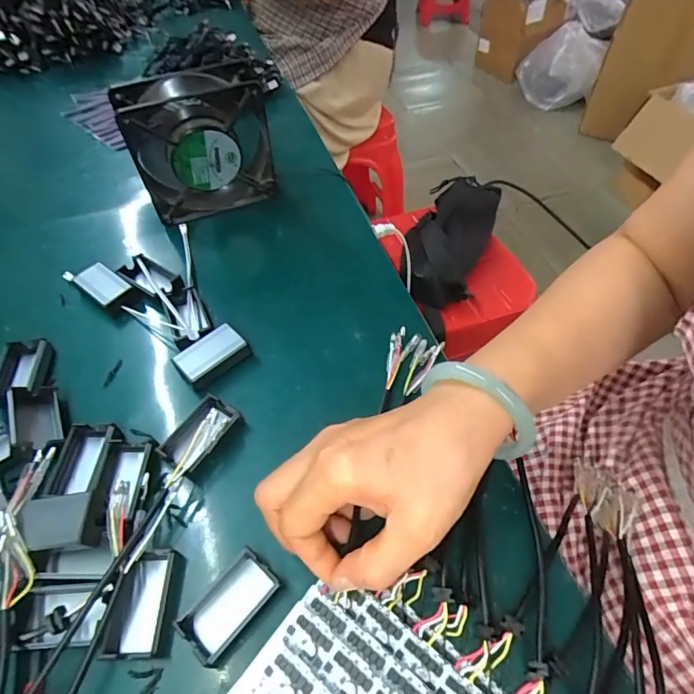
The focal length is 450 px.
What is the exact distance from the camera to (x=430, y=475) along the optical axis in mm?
215

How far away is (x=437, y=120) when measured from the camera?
2.082m

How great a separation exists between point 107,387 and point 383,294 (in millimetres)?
234

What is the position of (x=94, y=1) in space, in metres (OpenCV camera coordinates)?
(-0.367, -0.503, 0.661)

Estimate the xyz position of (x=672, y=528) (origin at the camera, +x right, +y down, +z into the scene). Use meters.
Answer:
(0.222, 0.124, 0.310)

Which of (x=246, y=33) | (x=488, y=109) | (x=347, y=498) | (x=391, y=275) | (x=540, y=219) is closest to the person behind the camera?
(x=347, y=498)

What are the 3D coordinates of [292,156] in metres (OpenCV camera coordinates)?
(-0.058, -0.204, 0.485)

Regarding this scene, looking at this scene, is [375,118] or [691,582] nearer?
[691,582]

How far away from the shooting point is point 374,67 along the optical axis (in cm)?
98.2

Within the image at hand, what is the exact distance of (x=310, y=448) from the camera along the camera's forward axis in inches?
9.47

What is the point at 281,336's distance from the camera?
0.364m

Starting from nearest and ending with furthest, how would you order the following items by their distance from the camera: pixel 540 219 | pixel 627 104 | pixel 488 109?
pixel 540 219 → pixel 627 104 → pixel 488 109

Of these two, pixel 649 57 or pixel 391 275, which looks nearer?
pixel 391 275

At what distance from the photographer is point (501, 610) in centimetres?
24.4

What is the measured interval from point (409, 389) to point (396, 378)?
0.51 inches

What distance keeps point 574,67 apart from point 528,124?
0.249 m

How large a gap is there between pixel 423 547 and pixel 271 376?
17.5 cm

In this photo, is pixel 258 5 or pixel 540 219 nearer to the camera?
pixel 258 5

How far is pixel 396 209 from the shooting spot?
1.332m

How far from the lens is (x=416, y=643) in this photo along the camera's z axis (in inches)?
9.11

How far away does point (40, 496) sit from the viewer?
0.276m

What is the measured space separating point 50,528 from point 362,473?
0.599ft

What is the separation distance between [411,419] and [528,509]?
110 millimetres
